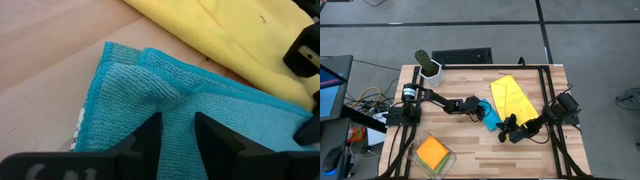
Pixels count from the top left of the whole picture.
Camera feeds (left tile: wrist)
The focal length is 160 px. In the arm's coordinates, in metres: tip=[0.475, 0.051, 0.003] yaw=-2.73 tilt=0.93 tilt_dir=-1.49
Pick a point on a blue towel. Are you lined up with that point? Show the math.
Blue towel: pixel (175, 105)
Where the gripper would land if lowered straight down: (176, 119)
Gap right in the image ~ -0.002 m
Gap up in the image ~ 0.010 m
Image right, in the arm's axes = (cos(yaw), sin(yaw)) = (cos(-2.73), sin(-2.73)) = (-0.916, -0.400)
Image up, in the arm's axes = (-sin(yaw), cos(yaw)) = (0.400, -0.916)
Move = gap right * image right + gap up * image up = -0.002 * (-0.916, -0.400) + 0.010 * (0.400, -0.916) = (0.006, -0.008) m
Goal = tip + move = (0.475, 0.051) + (0.006, -0.008) = (0.481, 0.043) m
Distance to move = sqrt(0.006**2 + (-0.008)**2) = 0.010 m
Lined up (within 0.02 m)? 0.010 < 0.02, so yes
